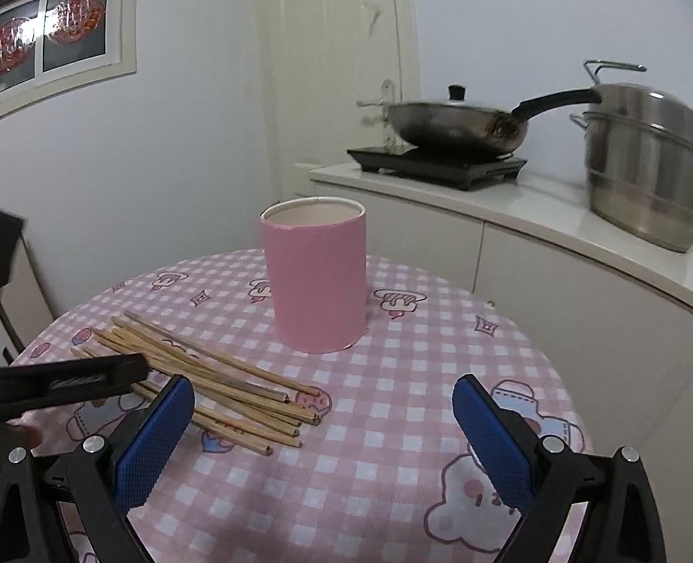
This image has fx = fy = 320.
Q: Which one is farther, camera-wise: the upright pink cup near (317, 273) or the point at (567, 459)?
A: The upright pink cup near (317, 273), I'd say.
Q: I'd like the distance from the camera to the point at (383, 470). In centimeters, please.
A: The camera is 16.0 centimeters from the point at (383, 470).
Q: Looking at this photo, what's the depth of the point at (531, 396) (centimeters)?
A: It's about 19.6 centimeters away.
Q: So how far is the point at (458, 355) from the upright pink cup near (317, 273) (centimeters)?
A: Looks like 13.2 centimeters.
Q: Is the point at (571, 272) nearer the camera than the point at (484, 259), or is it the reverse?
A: That's the point at (571, 272).
